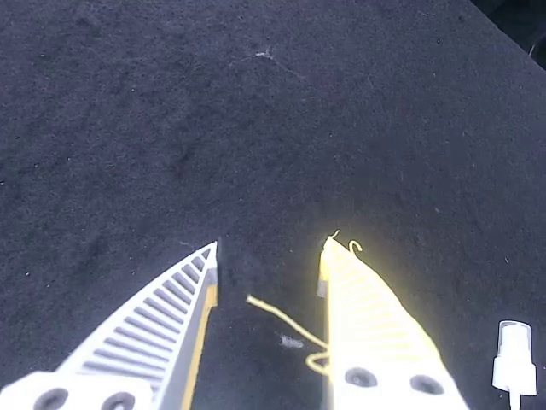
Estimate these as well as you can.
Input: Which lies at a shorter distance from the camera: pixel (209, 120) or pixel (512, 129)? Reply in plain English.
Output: Pixel (209, 120), I think.
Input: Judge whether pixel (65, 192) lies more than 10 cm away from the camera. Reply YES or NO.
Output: YES.
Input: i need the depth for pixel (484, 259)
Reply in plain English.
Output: I'd say 26.9 cm.
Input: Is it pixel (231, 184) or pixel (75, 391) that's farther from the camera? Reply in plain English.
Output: The farther one is pixel (231, 184).
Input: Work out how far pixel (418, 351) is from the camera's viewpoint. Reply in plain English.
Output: Looks like 8.4 cm.
